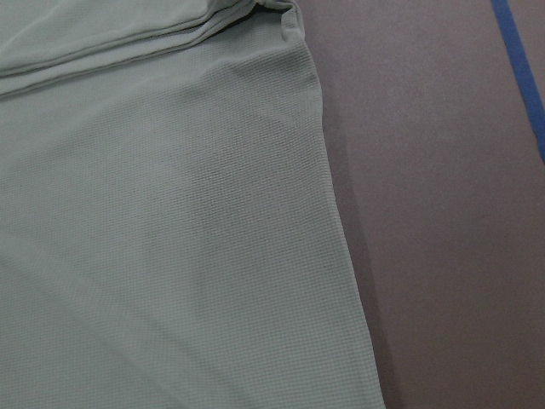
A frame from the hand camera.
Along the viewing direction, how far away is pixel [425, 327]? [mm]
Depth: 212 mm.
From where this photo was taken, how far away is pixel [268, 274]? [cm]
That's 24.0 cm.
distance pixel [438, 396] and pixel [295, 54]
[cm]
Close to 23.0 cm.
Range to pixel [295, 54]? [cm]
Maybe 28.0 cm.
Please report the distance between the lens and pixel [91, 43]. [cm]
Approximately 32.9 cm.
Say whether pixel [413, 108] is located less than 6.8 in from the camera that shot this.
no
